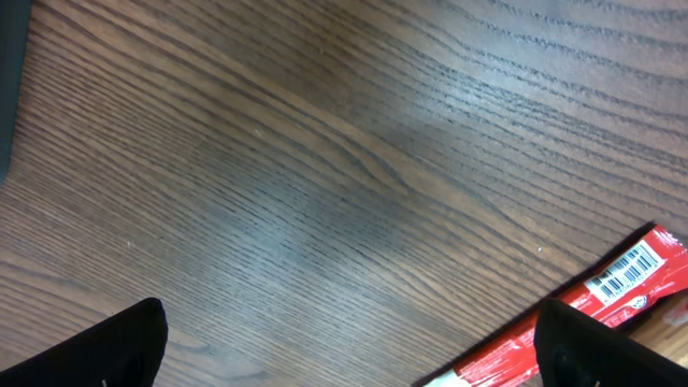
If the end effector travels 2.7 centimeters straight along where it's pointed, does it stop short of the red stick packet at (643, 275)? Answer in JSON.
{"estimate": true}
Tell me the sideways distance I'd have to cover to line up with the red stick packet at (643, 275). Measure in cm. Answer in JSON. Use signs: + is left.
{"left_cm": -14.4}
